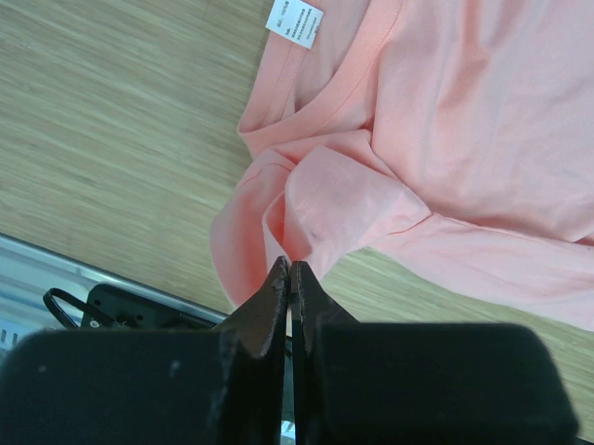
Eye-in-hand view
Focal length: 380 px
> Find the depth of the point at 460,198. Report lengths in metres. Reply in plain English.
The camera sees the point at 460,198 at a depth of 0.313 m.
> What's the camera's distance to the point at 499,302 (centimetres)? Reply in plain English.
The camera sees the point at 499,302 at a depth of 35.1 cm.
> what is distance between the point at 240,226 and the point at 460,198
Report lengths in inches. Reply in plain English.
The real-world distance between the point at 240,226 and the point at 460,198 is approximately 7.3 in.
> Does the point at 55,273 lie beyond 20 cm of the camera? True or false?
True
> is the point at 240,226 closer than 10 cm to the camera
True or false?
False
